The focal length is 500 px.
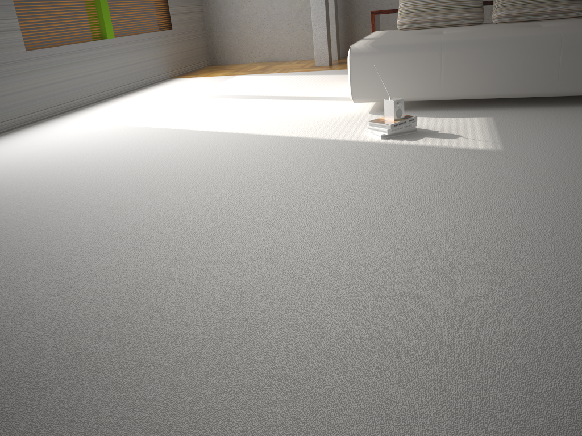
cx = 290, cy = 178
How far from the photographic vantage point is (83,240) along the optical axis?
6.98ft

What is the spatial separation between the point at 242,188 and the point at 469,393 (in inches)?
63.8

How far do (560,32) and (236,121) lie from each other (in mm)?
2433

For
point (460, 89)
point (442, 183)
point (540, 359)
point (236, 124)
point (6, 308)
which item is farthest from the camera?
point (236, 124)

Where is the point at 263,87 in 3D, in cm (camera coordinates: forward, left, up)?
(564, 31, 101)

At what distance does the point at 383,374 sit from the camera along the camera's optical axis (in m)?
1.22

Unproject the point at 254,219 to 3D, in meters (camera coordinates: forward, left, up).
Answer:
(2.18, 0.16, -0.18)

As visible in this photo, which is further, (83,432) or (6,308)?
(6,308)

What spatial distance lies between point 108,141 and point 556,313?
332cm

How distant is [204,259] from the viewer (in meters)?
1.87

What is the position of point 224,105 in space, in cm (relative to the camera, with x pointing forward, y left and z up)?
(480, 63, 69)

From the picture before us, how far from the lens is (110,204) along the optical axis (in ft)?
8.28

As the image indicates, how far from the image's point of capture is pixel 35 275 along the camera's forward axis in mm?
1875

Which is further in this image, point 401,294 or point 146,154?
point 146,154

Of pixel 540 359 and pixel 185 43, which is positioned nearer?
pixel 540 359

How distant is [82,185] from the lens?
285 cm

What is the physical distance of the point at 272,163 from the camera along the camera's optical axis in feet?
9.60

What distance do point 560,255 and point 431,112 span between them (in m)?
2.25

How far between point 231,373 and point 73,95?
15.9 ft

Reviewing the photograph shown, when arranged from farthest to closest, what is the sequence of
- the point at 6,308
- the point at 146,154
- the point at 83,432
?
the point at 146,154 > the point at 6,308 > the point at 83,432

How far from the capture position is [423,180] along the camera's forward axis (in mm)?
2433

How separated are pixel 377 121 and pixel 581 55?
1.46 meters

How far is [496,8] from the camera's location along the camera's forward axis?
14.8ft
